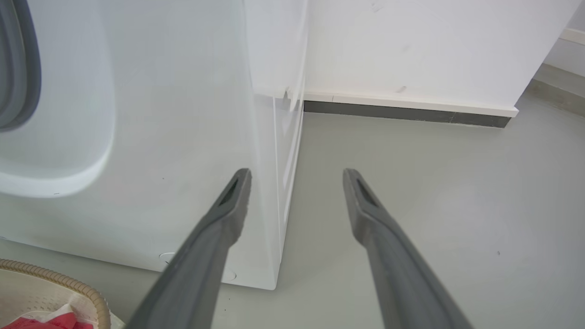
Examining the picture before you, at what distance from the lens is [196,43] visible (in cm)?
11.4

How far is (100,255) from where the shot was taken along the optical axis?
388mm

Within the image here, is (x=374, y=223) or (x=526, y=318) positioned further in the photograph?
(x=526, y=318)

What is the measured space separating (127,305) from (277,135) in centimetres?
40.9

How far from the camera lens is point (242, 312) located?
38.9 centimetres

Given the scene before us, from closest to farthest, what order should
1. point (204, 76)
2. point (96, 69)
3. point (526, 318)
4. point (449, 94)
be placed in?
point (204, 76) → point (96, 69) → point (526, 318) → point (449, 94)

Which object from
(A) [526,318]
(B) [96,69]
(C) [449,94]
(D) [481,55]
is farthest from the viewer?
(C) [449,94]

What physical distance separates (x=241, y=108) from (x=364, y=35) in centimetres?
64.7

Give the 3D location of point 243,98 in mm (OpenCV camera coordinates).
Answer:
(-28, -38, 134)

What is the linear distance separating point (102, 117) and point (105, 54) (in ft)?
0.252

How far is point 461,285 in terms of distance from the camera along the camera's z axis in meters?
0.417

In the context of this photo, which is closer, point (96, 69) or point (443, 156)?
point (96, 69)

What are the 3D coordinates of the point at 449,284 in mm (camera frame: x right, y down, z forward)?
(290, 222, 419)

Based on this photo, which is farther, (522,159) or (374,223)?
(522,159)

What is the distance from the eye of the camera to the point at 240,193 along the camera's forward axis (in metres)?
0.094

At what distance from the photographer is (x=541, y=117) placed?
32.29 inches

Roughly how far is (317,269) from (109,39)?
0.445 m

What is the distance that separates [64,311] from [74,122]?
1.058 ft

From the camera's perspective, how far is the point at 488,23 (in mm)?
573

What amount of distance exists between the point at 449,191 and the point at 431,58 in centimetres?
38.2

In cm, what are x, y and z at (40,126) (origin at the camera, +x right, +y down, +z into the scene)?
(-23.4, -3.5, 20.4)

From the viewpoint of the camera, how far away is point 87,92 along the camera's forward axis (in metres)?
0.168

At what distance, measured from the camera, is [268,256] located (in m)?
0.294
